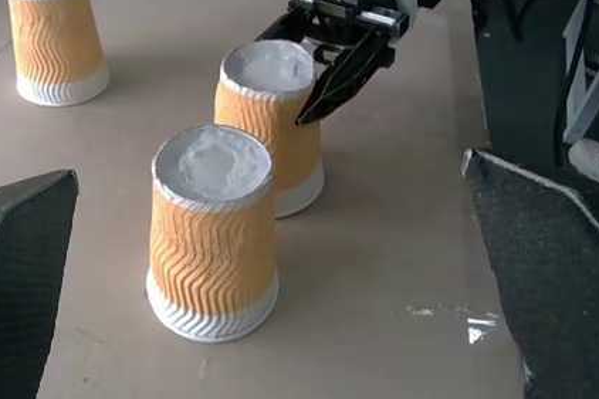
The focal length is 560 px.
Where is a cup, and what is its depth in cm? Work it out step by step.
Pixel: (60, 66)
Endpoints: (13, 39), (96, 30)
Size in pixels = √((96 − 13)² + (39 − 30)²) = 83 px
Actual size ≈ 6.0 cm
Distance from the camera = focal length × actual size / size in pixels = 560 × 6.0 / 83 = 40.5 cm
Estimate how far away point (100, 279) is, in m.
0.299
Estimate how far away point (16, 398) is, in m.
0.073
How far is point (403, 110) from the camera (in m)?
0.422
